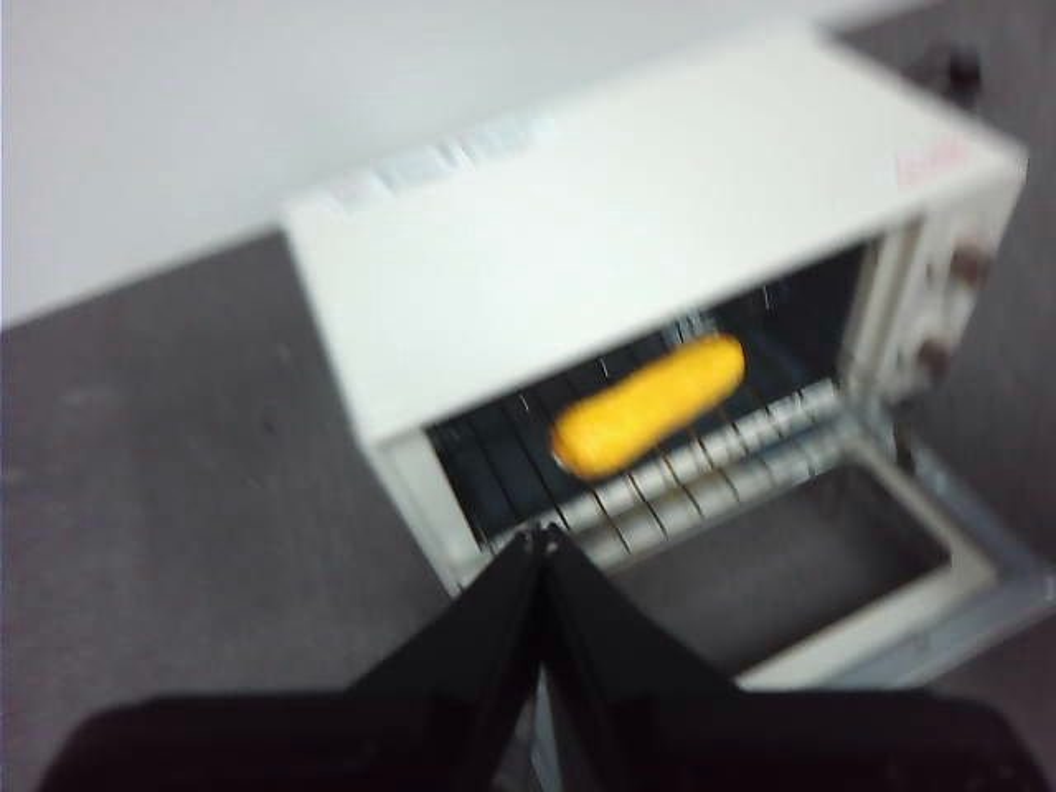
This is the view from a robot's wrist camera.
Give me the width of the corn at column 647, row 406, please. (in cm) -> around 4.4 cm
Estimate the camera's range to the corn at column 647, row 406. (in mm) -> around 417 mm
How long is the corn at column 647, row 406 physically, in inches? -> around 5.0 in
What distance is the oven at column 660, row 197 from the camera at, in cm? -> around 39.2 cm
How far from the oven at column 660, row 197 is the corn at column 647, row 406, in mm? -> around 113 mm
